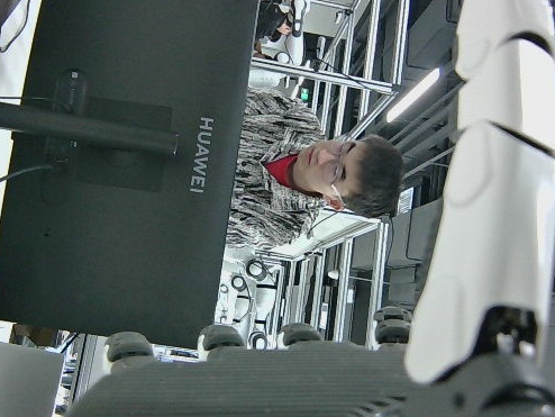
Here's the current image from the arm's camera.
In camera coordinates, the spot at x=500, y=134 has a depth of 10.4 centimetres.
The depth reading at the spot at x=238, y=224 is 151.4 centimetres.
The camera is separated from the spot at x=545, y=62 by 11.1 centimetres.
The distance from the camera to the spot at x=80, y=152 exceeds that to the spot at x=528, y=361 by 63.0 centimetres.
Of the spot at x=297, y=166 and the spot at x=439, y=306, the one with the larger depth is the spot at x=297, y=166.
